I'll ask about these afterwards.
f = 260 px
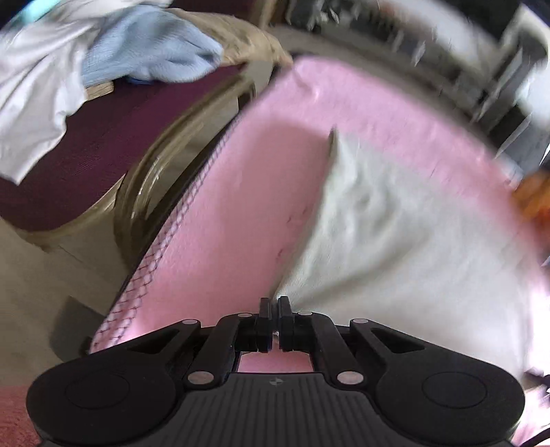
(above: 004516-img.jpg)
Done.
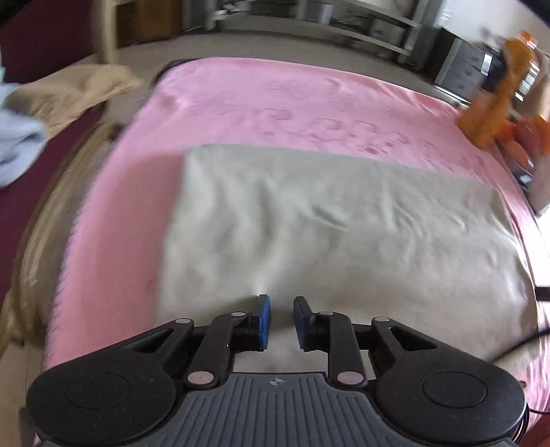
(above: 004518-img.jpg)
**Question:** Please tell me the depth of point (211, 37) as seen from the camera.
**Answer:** 162.9 centimeters.

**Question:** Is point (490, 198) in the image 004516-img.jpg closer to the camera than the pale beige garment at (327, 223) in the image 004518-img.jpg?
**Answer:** No.

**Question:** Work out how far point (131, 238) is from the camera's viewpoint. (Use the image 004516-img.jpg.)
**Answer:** 20.4 centimeters.

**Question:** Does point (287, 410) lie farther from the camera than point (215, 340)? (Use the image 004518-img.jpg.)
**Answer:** No.

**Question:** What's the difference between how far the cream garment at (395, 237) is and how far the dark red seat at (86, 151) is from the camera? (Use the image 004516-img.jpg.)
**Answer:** 8.4 centimeters.

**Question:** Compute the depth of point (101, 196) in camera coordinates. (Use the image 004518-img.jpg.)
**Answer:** 19.4 centimeters.

